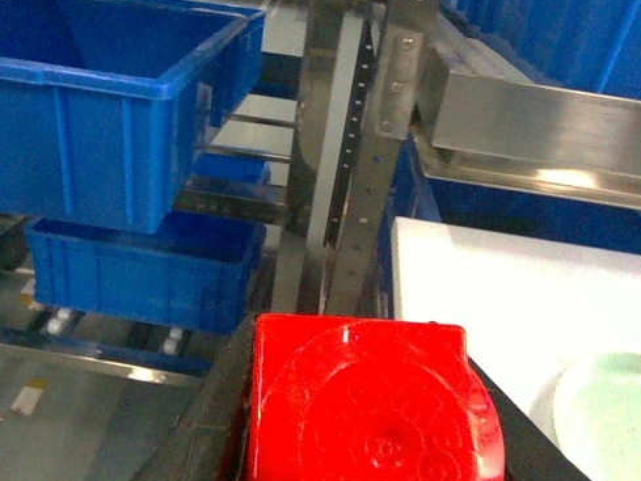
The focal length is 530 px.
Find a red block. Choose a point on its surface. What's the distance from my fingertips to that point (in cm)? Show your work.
Where the fingertips would meet: pixel (338, 333), depth ≈ 10.1 cm
Red block: pixel (375, 421), depth ≈ 6.5 cm
Ahead = object depth - fingertip depth = 6.5 - 10.1 = -3.6 cm
Right of the fingertips ≈ 0.1 cm
Down from the fingertips ≈ 0.3 cm
Total distance = √(ahead² + right² + down²) = √((-3.6)² + 0.1² + 0.3²) = 3.6 cm
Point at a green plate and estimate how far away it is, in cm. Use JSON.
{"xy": [628, 409], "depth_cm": 40.9}
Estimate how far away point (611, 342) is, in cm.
47.2
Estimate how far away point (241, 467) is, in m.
0.08
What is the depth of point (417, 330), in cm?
7.5
